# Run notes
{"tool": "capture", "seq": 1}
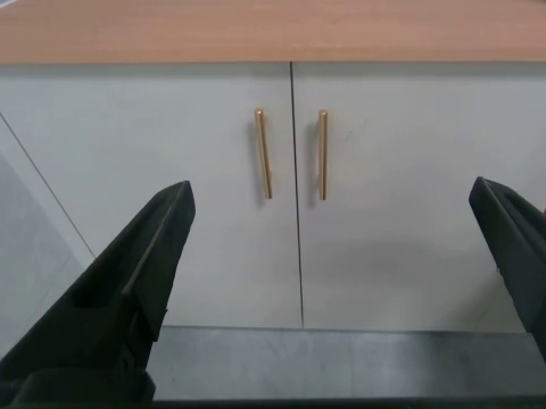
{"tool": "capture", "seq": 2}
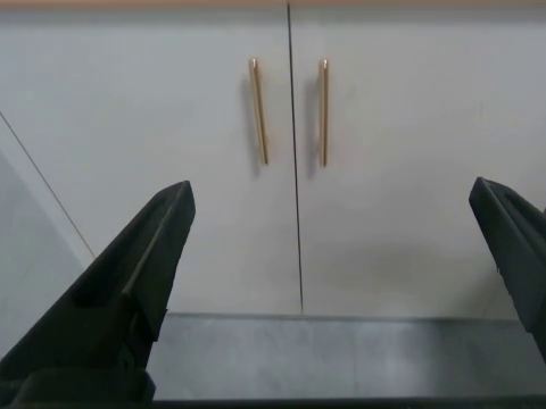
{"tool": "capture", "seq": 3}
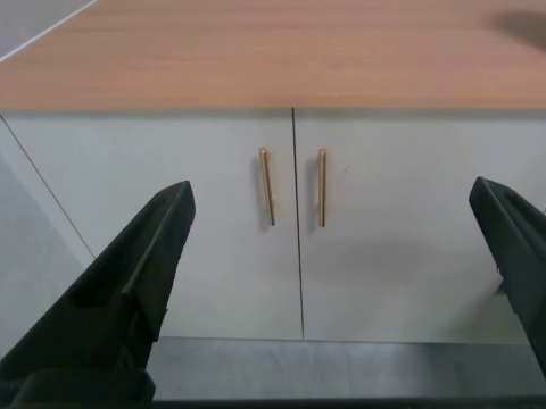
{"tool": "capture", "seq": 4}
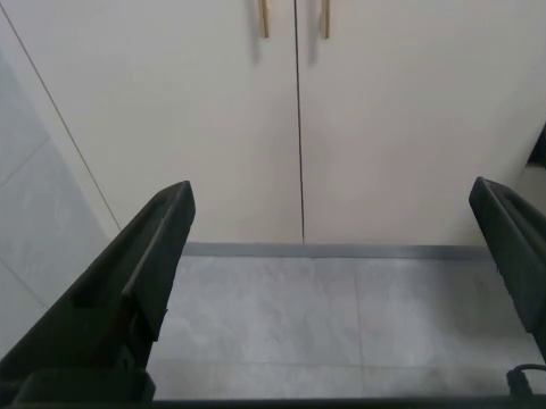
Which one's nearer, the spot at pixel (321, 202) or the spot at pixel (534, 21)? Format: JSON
{"estimate": "spot at pixel (534, 21)"}

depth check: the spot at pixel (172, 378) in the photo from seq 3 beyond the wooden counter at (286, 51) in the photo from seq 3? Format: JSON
{"estimate": true}

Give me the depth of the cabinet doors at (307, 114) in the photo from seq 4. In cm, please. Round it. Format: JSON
{"estimate_cm": 55}

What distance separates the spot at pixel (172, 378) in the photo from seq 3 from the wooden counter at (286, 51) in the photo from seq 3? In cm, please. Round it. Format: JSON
{"estimate_cm": 81}

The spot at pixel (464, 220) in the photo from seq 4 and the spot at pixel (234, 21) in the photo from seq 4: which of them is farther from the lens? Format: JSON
{"estimate": "spot at pixel (464, 220) in the photo from seq 4"}

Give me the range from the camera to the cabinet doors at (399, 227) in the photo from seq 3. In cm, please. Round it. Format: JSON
{"estimate_cm": 56}

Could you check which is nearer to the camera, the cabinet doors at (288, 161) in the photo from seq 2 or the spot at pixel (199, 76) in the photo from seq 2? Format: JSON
{"estimate": "spot at pixel (199, 76) in the photo from seq 2"}

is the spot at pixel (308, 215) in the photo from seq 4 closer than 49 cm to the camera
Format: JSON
{"estimate": false}

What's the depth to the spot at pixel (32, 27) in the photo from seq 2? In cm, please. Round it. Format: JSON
{"estimate_cm": 41}

